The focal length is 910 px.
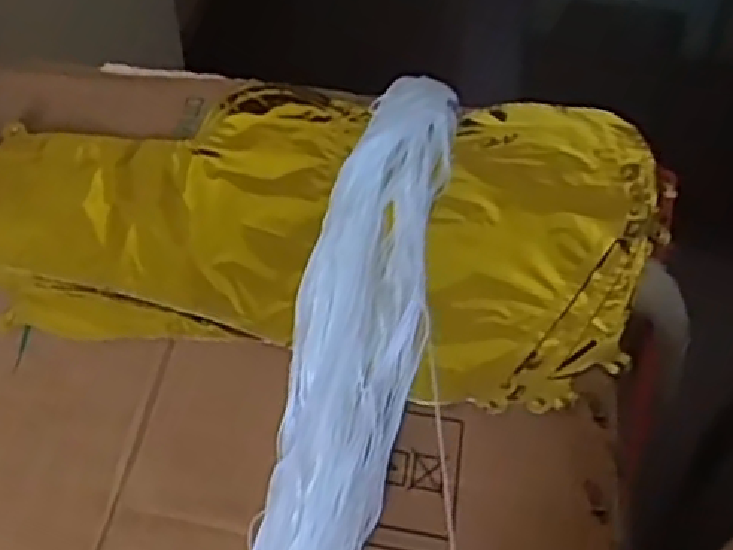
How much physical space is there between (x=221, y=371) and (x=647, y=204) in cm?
30.2

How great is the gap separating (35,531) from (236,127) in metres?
0.30

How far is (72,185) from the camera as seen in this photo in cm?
57.1

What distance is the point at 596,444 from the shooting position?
1.614ft

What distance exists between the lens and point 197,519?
44.7 cm

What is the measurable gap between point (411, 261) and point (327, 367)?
0.300 feet

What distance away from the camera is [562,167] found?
60.3cm

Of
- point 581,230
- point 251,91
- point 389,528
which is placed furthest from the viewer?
point 251,91

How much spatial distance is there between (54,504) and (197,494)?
7.1 cm

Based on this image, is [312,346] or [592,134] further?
[592,134]

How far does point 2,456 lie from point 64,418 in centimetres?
3.6

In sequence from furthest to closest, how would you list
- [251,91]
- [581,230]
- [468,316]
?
[251,91] > [581,230] > [468,316]

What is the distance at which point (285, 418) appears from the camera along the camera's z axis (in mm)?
475

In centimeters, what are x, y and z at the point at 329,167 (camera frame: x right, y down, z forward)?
(-2.4, -7.1, 59.4)

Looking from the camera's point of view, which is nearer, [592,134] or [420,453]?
[420,453]

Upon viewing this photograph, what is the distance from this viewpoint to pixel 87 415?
18.78 inches

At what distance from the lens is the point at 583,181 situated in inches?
23.70

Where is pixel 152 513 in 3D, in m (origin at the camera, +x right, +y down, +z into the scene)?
(-0.105, 0.117, 0.446)

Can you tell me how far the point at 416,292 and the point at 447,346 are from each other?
0.04 m

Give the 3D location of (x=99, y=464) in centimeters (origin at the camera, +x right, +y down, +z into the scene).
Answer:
(-13.6, 9.6, 45.8)

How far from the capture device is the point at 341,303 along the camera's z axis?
51.0cm

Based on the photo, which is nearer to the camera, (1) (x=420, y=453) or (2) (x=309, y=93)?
(1) (x=420, y=453)

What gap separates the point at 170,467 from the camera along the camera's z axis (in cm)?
46.0
